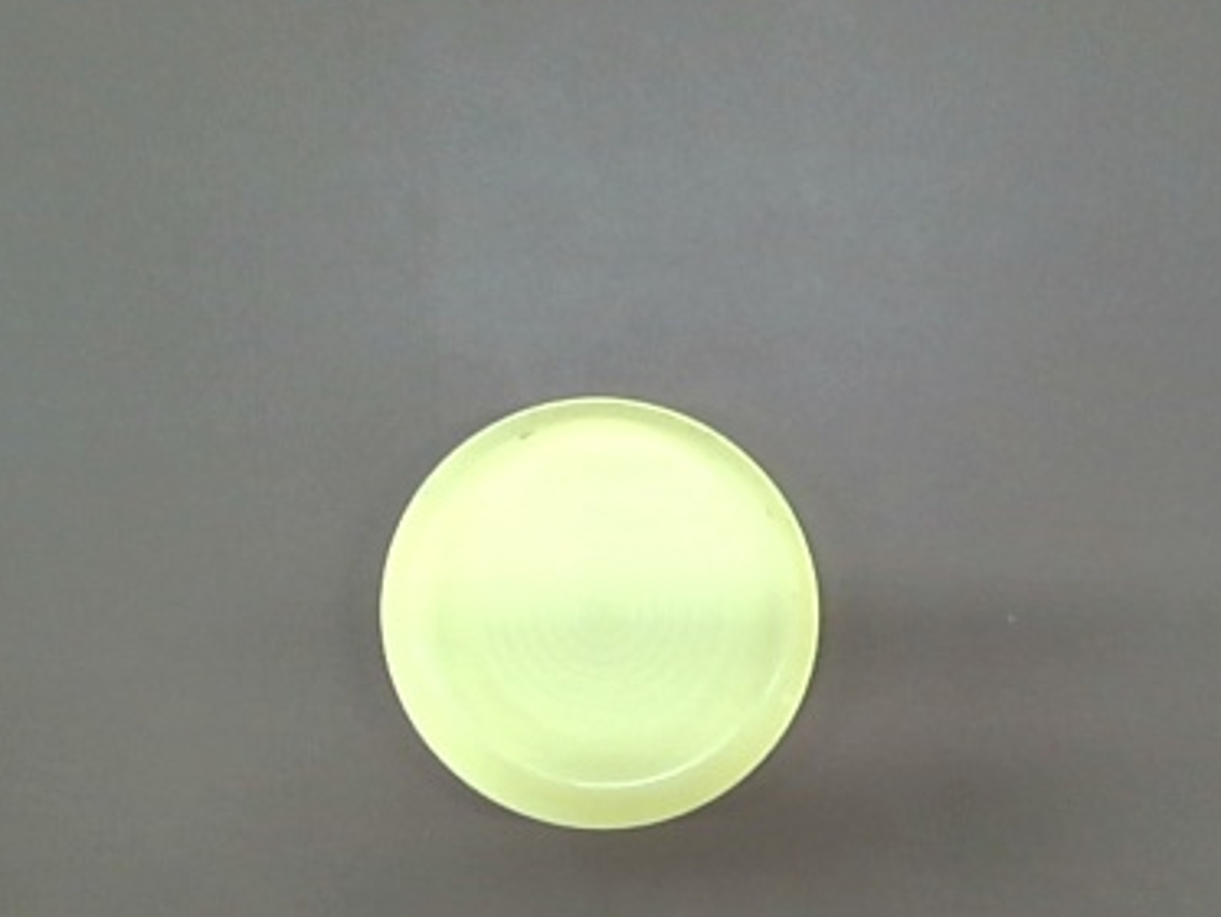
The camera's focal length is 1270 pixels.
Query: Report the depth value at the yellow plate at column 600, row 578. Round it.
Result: ~0.55 m
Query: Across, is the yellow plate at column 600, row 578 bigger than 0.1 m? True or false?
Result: true
